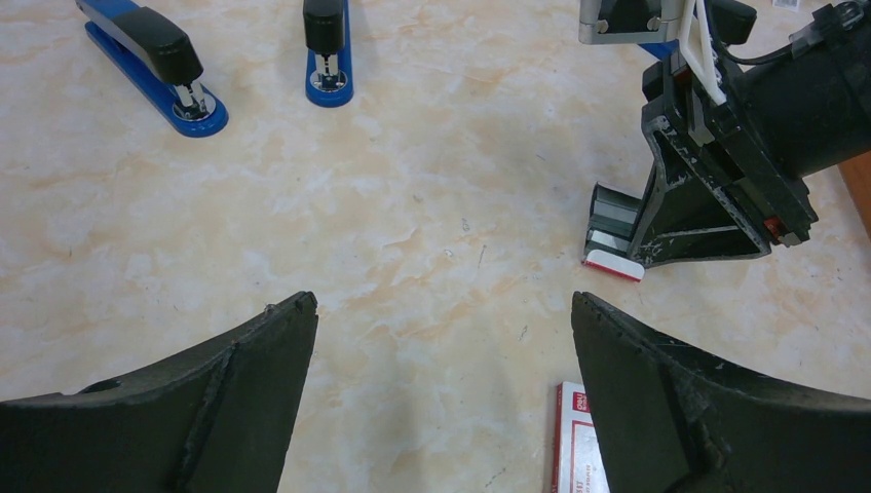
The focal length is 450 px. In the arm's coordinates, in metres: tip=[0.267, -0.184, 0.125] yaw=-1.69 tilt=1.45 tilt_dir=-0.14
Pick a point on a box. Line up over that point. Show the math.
Box: pixel (578, 471)
Where the gripper would land: (417, 394)
Gap right in the picture ~ 0.081 m
Gap up in the picture ~ -0.039 m
Picture right, in the arm's axes = (cos(yaw), sin(yaw)) = (cos(-1.69), sin(-1.69)) = (-0.119, -0.993)
Picture up, in the arm's axes = (-sin(yaw), cos(yaw)) = (0.993, -0.119)
Move = gap right * picture right + gap up * picture up = 0.081 * (-0.119, -0.993) + (-0.039) * (0.993, -0.119) = (-0.048, -0.076) m
New position = tip + move = (0.267, -0.184) + (-0.048, -0.076) = (0.219, -0.260) m
Distance to move = sqrt((-0.048)**2 + (-0.076)**2) = 0.090 m
Lined up already (within 0.02 m)? 0.090 >= 0.02, so no
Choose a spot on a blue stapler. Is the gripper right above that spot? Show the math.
Blue stapler: pixel (137, 36)
Where the gripper would land: (417, 394)
Gap right in the picture ~ -0.185 m
Gap up in the picture ~ 0.192 m
Picture right, in the arm's axes = (cos(yaw), sin(yaw)) = (cos(-1.69), sin(-1.69)) = (-0.119, -0.993)
Picture up, in the arm's axes = (-sin(yaw), cos(yaw)) = (0.993, -0.119)
Move = gap right * picture right + gap up * picture up = -0.185 * (-0.119, -0.993) + 0.192 * (0.993, -0.119) = (0.213, 0.161) m
New position = tip + move = (0.267, -0.184) + (0.213, 0.161) = (0.480, -0.023) m
Distance to move = sqrt(0.213**2 + 0.161**2) = 0.267 m
Lined up (within 0.02 m)? 0.267 >= 0.02, so no
